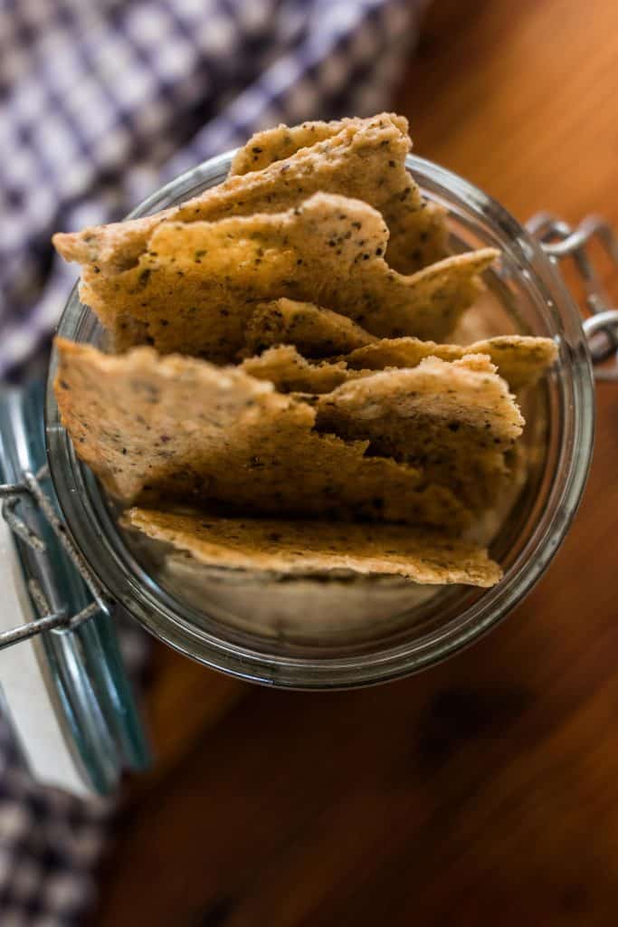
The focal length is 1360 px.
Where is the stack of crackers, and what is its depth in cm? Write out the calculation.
Pixel: (299, 366)
Endpoints: (128, 222), (499, 567)
Span in pixels = √((499 − 128)² + (567 − 222)²) = 507 px
Real span ≈ 9.2 cm
Depth = focal length × real span ÷ span in pixels = 1360 × 9.2 ÷ 507 = 24.7 cm
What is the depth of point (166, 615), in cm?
27.3
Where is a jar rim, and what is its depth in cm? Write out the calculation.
Pixel: (401, 655)
Endpoints: (105, 585), (590, 366)
Span in pixels = √((590 − 105)² + (585 − 366)²) = 532 px
Real span ≈ 10.7 cm
Depth = focal length × real span ÷ span in pixels = 1360 × 10.7 ÷ 532 = 27.4 cm
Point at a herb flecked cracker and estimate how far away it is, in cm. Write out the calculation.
Pixel: (271, 266)
Endpoints: (82, 288), (494, 258)
Span in pixels = √((494 − 82)² + (288 − 258)²) = 413 px
Real span ≈ 7.5 cm
Depth = focal length × real span ÷ span in pixels = 1360 × 7.5 ÷ 413 = 24.7 cm
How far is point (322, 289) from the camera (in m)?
0.25
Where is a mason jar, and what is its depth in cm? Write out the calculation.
Pixel: (342, 603)
Endpoints: (161, 640), (602, 306)
Span in pixels = √((602 − 161)² + (640 − 306)²) = 553 px
Real span ≈ 11.5 cm
Depth = focal length × real span ÷ span in pixels = 1360 × 11.5 ÷ 553 = 28.3 cm
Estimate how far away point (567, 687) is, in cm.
33.0
